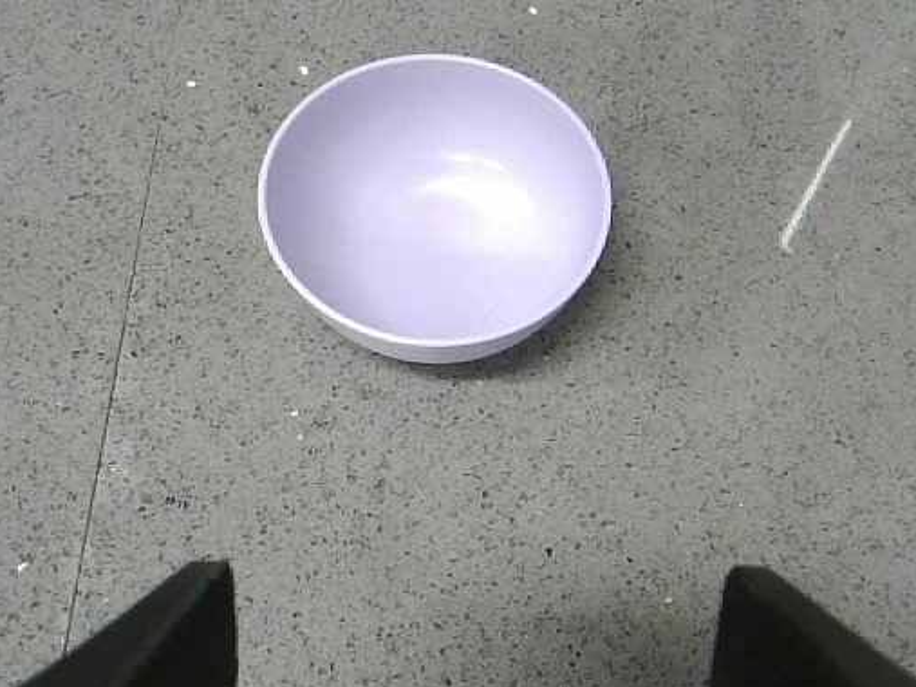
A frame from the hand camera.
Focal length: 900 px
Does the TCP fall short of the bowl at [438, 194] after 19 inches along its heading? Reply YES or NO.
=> NO.
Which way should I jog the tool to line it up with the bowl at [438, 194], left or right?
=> Left.
